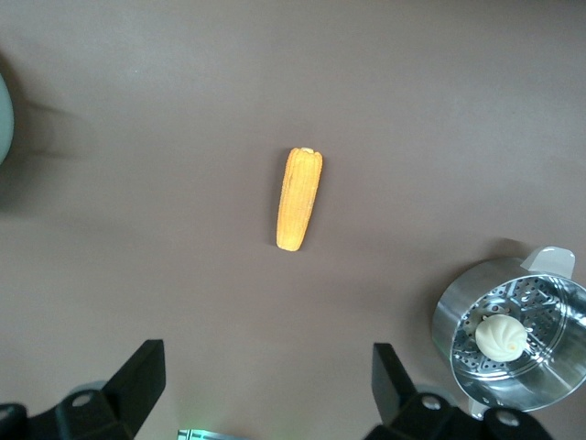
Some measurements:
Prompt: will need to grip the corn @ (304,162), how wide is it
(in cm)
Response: 4.8 centimeters

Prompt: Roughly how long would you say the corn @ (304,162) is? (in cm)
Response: 15.7 centimeters

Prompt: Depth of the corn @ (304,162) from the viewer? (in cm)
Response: 50.1 centimeters

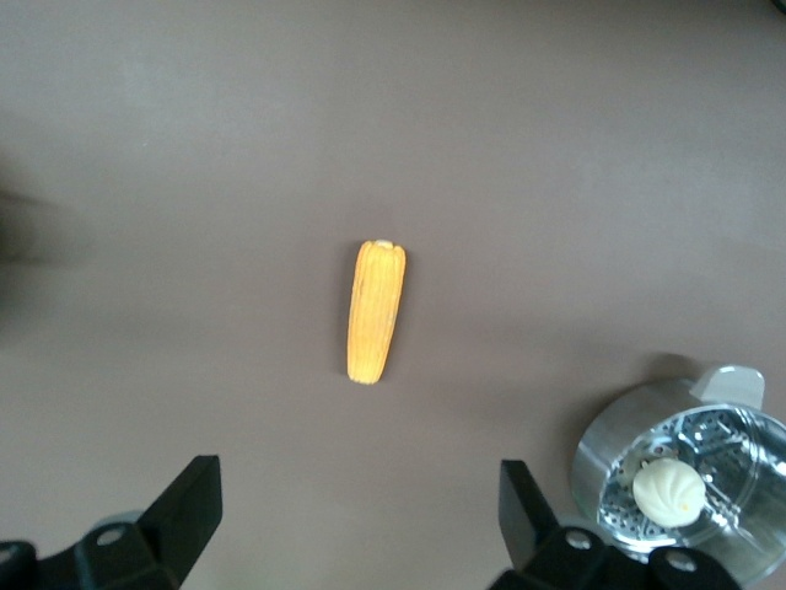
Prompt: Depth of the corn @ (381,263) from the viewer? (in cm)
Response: 48.4 centimeters

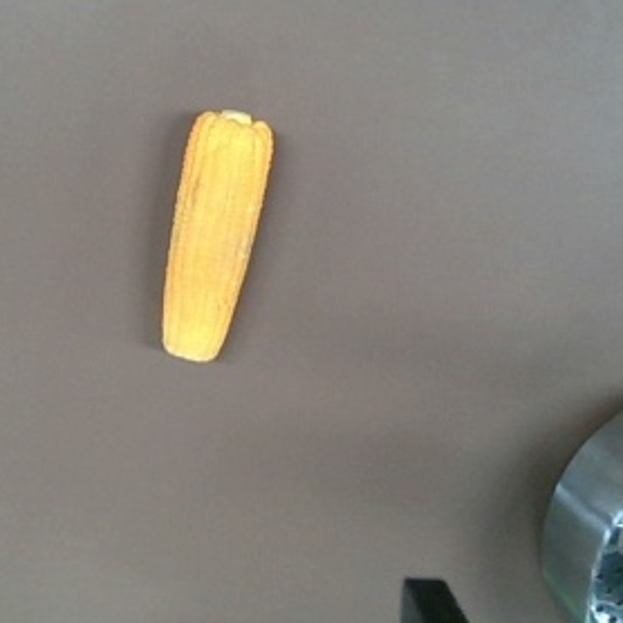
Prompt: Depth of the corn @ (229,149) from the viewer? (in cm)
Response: 50.6 centimeters

